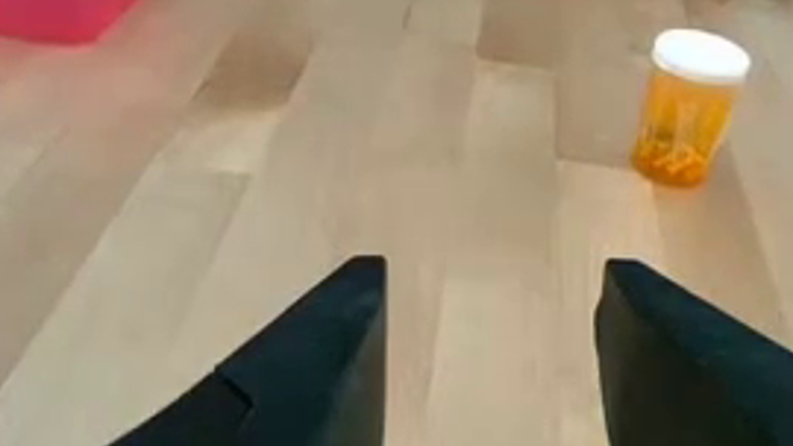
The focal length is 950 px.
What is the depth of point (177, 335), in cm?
34.5
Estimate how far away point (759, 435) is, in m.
0.065
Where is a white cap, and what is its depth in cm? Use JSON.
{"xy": [691, 51], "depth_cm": 46.2}
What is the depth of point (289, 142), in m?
0.469
